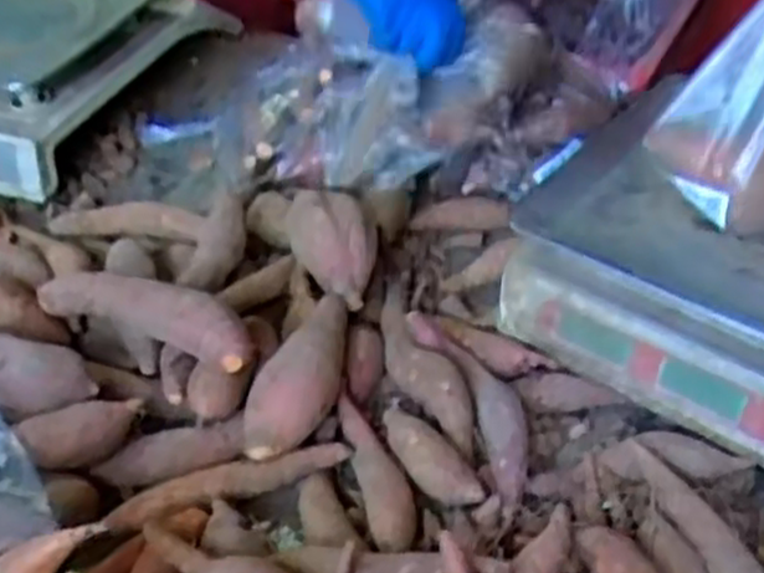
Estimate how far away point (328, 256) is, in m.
0.67
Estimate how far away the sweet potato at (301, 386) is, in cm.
62.6
